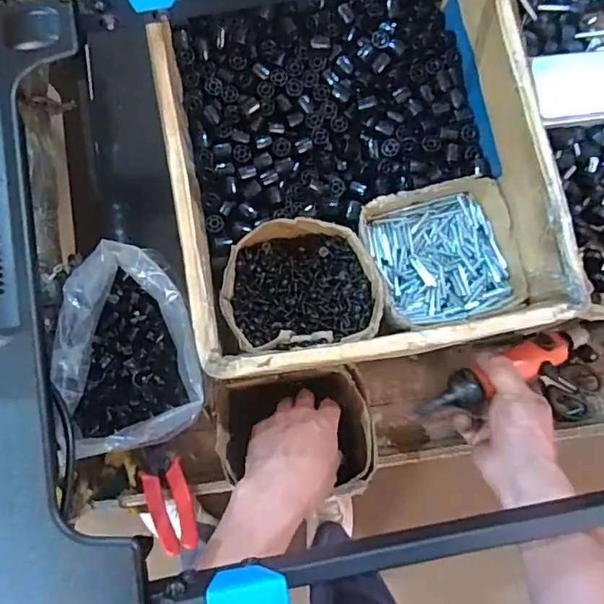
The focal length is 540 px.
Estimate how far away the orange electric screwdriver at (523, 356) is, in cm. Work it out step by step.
Edges: (436, 417), (579, 328)
Physical size parallel to the image plane ≈ 18.1 cm
Apparent size = √((579 - 436)² + (417 - 328)²) = 168 px
Distance from the camera = focal length · physical size / apparent size = 540 · 18.1 / 168 = 58.2 cm
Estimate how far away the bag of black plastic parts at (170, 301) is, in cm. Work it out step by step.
Edges: (123, 243), (123, 451)
Physical size parallel to the image plane ≈ 19.2 cm
Apparent size = 451 - 243 = 208 px
Distance from the camera = focal length · physical size / apparent size = 540 · 19.2 / 208 = 49.8 cm
